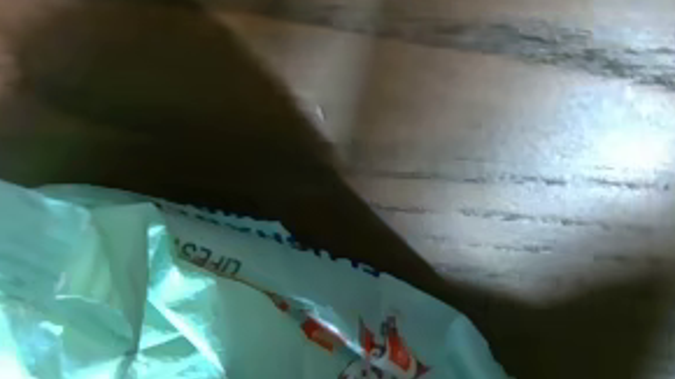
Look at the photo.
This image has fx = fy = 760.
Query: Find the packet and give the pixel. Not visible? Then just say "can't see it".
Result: (x=205, y=359)
